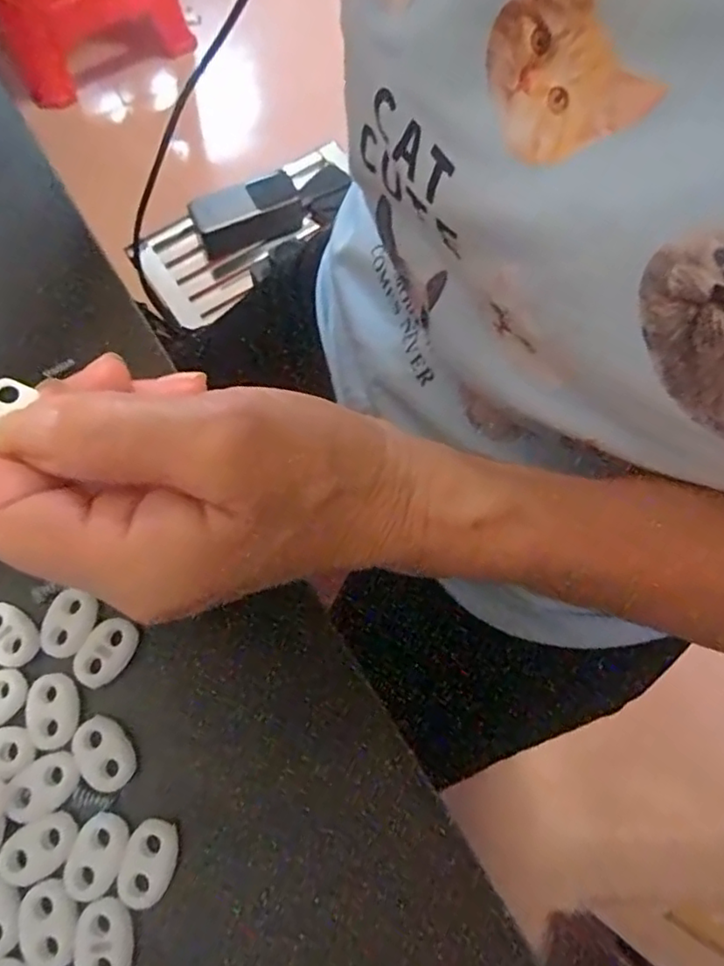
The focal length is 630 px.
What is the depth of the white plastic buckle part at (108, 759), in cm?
19.2
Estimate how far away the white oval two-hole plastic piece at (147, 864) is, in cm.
18.2
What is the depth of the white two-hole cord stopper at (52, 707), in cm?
19.5
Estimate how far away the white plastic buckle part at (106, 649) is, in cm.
20.3
